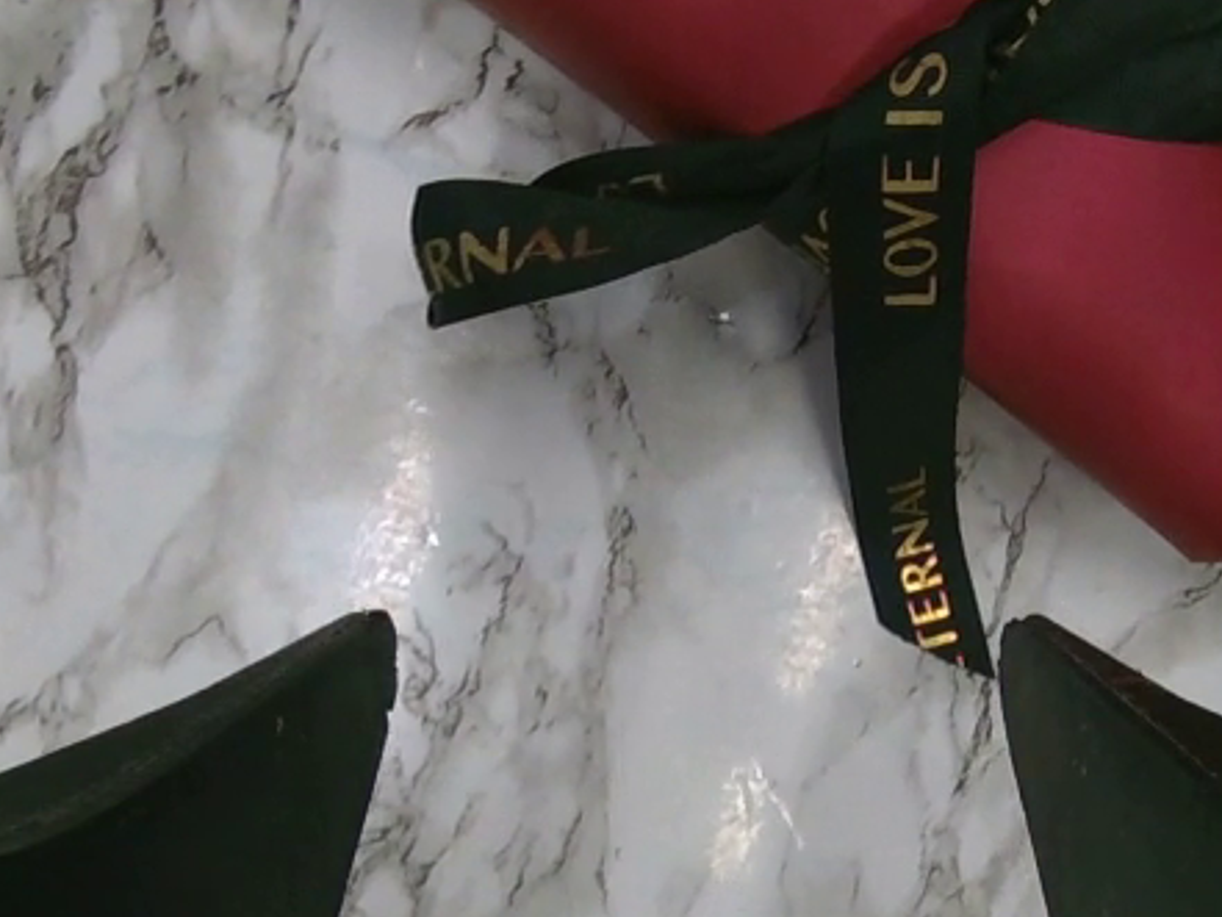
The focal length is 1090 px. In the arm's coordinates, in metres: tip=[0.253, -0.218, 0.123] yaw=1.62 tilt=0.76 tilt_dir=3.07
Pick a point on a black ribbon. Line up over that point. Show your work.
Black ribbon: pixel (1159, 31)
Going straight down, the gripper lands at: (661, 529)
Gap right in the picture ≈ 0.082 m
Gap up in the picture ≈ 0.092 m
Picture right, in the arm's axes = (cos(yaw), sin(yaw)) = (cos(1.62), sin(1.62)) = (-0.049, 0.999)
Picture up, in the arm's axes = (-sin(yaw), cos(yaw)) = (-0.999, -0.049)
Move = gap right × picture right + gap up × picture up = 0.082 × (-0.049, 0.999) + 0.092 × (-0.999, -0.049) = (-0.096, 0.077) m
Target = tip + move = (0.253, -0.218) + (-0.096, 0.077) = (0.157, -0.141) m
Length of the move = √((-0.096)² + 0.077²) = 0.123 m
Lined up already (within 0.02 m)? 0.123 ≥ 0.02, so no
